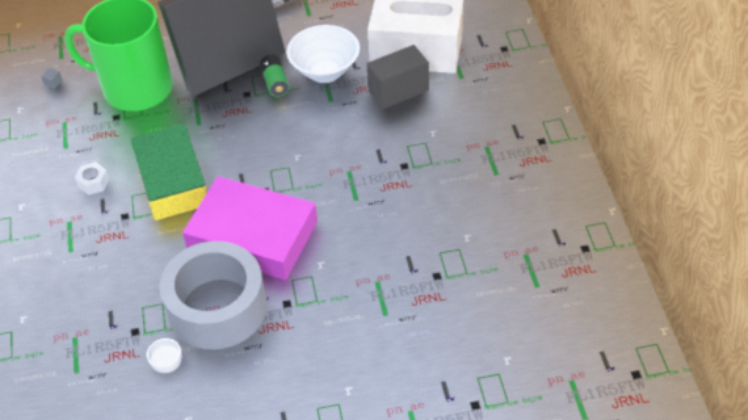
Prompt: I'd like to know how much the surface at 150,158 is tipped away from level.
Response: about 0°

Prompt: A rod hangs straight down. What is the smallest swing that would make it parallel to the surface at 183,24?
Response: about 16°

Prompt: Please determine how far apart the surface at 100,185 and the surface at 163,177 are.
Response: about 8.9 cm

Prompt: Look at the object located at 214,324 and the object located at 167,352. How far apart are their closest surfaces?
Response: about 1.1 cm

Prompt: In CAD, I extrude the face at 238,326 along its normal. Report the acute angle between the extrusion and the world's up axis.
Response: about 90°

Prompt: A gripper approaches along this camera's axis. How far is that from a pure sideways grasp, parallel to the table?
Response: about 49°

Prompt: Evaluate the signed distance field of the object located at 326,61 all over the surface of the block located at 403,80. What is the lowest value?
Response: about 2.0 cm

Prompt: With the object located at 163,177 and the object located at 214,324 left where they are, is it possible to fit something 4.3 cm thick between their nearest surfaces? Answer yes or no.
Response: yes

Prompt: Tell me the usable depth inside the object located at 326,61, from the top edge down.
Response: about 3.5 cm

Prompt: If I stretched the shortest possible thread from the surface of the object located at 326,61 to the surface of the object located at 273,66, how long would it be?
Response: about 1.6 cm

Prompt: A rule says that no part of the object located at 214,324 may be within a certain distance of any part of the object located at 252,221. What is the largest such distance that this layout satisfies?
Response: about 0.5 cm

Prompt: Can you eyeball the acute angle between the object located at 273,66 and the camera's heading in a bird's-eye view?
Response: about 14°

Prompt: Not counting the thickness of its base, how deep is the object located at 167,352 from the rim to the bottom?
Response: about 1.1 cm

